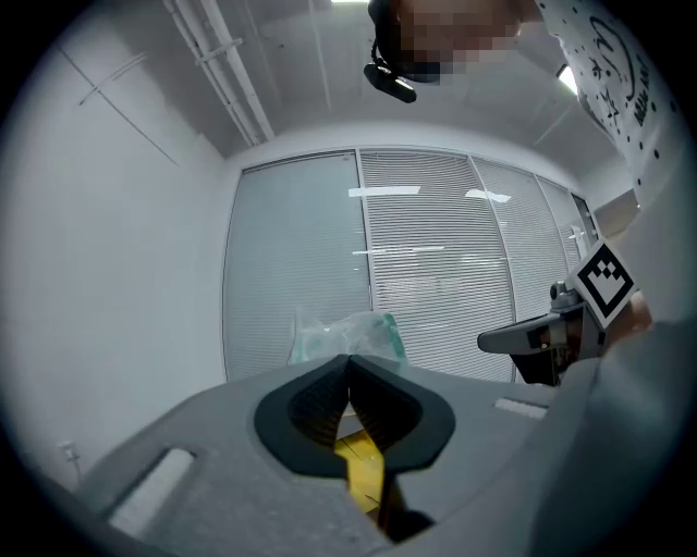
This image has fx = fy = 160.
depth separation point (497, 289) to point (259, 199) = 0.194 m
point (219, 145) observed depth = 1.158 m
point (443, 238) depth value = 1.081 m
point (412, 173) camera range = 1.192 m
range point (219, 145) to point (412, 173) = 1.940 m
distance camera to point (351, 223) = 1.122 m
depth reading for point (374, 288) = 1.022 m
